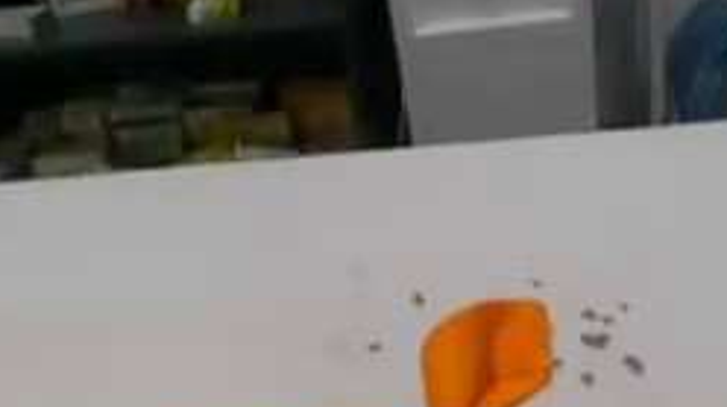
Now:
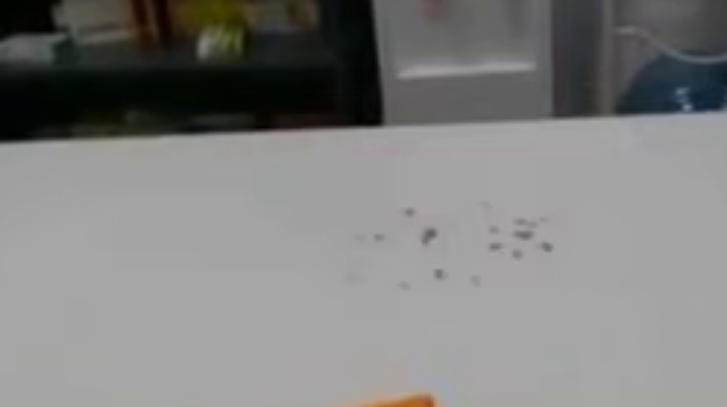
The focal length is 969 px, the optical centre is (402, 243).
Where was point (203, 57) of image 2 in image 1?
[197, 21]
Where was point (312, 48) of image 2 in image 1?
[316, 5]
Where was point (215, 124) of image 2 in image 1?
[218, 95]
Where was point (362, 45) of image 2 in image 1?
[371, 0]
